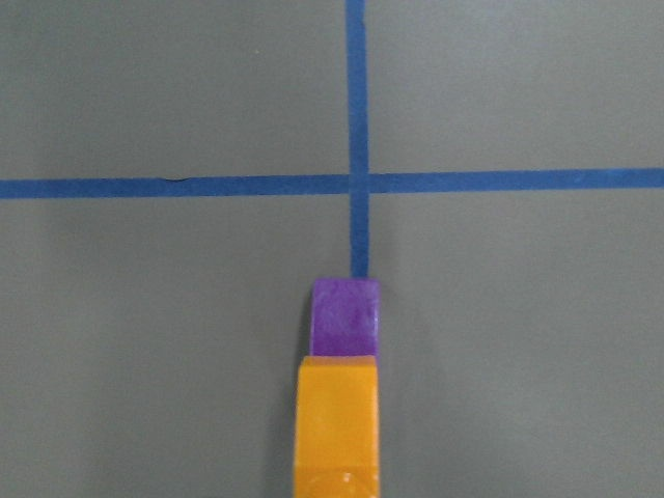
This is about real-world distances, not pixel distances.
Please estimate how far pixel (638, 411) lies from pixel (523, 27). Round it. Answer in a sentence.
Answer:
As the crow flies, pixel (638, 411) to pixel (523, 27) is 20 cm.
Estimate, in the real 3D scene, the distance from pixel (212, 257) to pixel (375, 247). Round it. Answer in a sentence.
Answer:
From pixel (212, 257) to pixel (375, 247) it is 8 cm.
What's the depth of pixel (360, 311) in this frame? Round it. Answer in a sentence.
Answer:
The camera is separated from pixel (360, 311) by 23 cm.
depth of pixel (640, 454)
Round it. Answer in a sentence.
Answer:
Looking through the camera, pixel (640, 454) is about 24 cm away.
